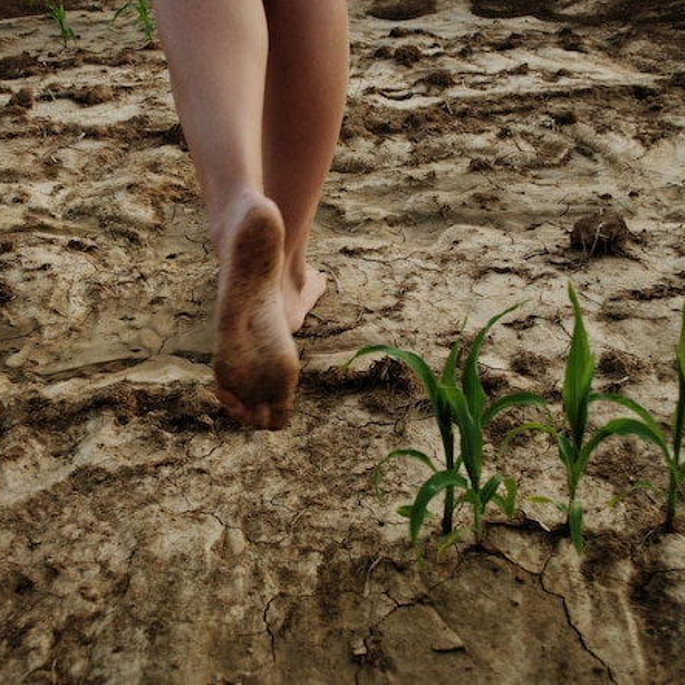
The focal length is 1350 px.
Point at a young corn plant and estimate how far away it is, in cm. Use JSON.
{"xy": [577, 424], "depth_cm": 108.2}
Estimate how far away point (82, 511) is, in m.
1.156
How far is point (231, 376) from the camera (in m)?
1.052
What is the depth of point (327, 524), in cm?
113.5
